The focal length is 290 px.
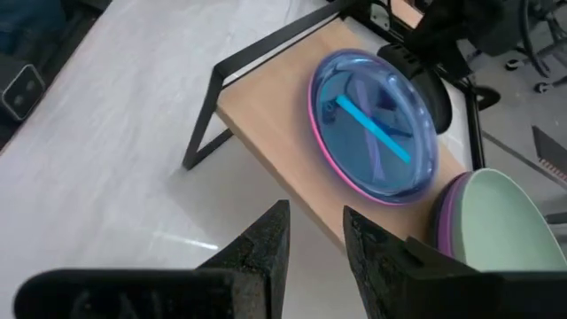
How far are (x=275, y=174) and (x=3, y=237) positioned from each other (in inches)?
9.33

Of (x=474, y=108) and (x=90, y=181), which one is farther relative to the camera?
(x=474, y=108)

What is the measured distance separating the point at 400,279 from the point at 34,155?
1.086ft

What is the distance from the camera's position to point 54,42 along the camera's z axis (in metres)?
0.30

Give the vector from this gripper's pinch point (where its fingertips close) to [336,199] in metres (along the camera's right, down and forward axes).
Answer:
(0.030, 0.013, 0.123)

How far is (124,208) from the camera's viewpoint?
287 millimetres

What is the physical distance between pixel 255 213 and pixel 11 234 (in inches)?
8.81

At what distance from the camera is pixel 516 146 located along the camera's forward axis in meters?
2.52

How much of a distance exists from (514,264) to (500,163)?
2541 mm

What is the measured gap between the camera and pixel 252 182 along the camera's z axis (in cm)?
36.1

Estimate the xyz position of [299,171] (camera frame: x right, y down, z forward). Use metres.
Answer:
(0.010, 0.009, 0.224)

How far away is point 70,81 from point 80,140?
6.7cm

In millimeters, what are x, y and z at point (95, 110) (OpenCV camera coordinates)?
(-201, -53, 301)

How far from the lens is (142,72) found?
1.106 feet

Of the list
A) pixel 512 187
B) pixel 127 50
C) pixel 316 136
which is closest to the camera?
pixel 316 136

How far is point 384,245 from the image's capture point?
0.07 metres

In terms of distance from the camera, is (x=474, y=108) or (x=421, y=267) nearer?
(x=421, y=267)

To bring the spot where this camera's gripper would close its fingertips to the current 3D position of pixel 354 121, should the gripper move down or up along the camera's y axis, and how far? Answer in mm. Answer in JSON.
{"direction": "up", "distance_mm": 54}

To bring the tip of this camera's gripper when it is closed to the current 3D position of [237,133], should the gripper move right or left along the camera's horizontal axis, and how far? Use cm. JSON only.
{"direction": "left", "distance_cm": 4.7}

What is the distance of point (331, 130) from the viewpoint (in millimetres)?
246

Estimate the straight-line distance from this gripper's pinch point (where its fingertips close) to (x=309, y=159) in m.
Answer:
0.12

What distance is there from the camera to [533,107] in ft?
9.59

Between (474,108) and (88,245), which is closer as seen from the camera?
(88,245)

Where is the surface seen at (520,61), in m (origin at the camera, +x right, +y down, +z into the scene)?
(2.416, -1.015, 2.930)

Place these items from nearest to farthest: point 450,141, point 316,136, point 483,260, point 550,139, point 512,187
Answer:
point 316,136, point 483,260, point 512,187, point 450,141, point 550,139

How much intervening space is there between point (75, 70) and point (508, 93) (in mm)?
3467

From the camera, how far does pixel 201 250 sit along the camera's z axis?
0.31 metres
